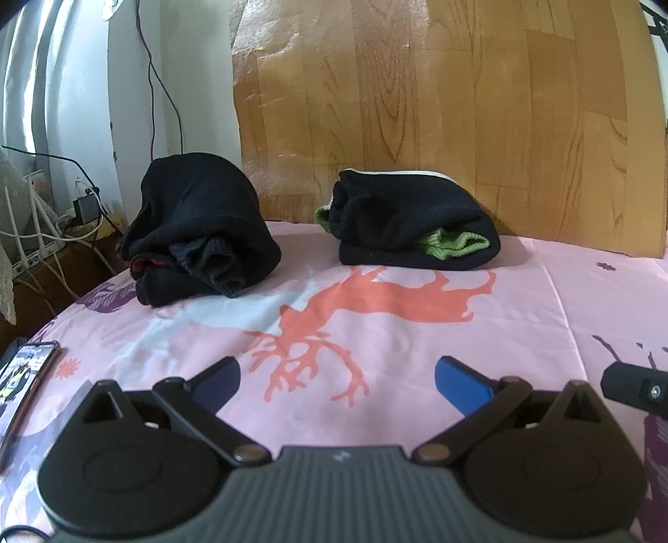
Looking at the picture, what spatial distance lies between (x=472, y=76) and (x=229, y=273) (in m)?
0.432

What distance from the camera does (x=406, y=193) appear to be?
333mm

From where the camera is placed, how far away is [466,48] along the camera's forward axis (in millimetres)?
331

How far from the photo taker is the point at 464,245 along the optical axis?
0.313 metres

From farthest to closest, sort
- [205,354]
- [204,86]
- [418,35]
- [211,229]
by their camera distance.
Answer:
[204,86] > [418,35] > [211,229] > [205,354]

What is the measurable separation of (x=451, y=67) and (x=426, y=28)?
0.250ft

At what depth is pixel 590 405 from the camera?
0.068 meters

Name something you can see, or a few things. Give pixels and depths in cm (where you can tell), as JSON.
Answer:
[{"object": "phone", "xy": [25, 372]}, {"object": "pink printed bedsheet", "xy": [543, 301], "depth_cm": 25.6}, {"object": "power strip", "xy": [86, 209], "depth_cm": 45.6}, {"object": "wooden headboard", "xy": [459, 105], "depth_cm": 38.3}]

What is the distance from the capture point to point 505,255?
1.184 feet

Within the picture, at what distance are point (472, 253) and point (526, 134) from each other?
0.800 feet

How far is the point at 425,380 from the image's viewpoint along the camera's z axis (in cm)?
18.2

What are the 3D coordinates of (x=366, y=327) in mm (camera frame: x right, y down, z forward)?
(20, 27, 235)

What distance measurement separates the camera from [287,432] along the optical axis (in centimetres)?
15.3

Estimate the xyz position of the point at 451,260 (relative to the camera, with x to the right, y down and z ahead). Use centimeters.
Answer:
(11.9, -3.3, 31.9)

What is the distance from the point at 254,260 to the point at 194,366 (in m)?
0.133

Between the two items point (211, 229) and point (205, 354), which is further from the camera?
point (211, 229)

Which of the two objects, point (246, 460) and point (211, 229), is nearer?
point (246, 460)

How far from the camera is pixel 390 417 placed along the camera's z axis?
0.519ft
